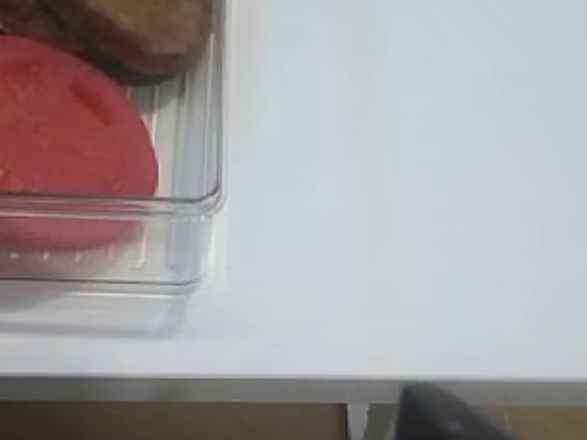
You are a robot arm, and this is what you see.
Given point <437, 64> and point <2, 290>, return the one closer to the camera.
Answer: Point <2, 290>.
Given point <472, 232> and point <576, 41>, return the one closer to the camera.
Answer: Point <472, 232>.
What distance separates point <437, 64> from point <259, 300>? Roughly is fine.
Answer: 0.14 m.
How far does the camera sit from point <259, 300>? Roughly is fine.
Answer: 0.32 m.
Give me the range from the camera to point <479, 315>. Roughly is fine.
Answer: 0.33 m.
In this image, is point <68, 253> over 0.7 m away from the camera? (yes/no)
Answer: No.
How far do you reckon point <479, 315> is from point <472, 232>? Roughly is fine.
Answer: 0.03 m.
